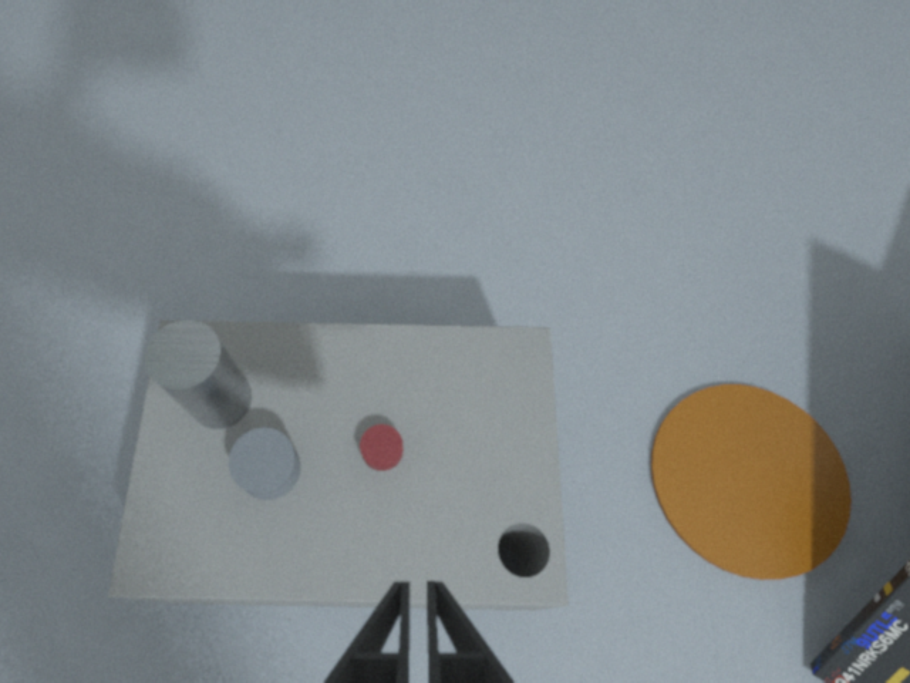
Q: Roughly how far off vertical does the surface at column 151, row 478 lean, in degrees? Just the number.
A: 90
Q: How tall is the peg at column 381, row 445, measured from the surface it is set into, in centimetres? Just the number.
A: 0.8
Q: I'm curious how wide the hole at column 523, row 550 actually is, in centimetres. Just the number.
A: 1.9
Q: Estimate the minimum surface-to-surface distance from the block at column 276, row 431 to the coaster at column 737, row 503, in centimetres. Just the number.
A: 6.2
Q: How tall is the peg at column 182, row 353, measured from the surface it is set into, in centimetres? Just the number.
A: 4.8
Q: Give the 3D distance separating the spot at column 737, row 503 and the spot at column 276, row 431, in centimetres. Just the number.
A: 22.6
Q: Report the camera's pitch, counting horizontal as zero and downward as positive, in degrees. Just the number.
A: 66
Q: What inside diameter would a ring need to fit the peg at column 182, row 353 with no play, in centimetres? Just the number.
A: 2.5
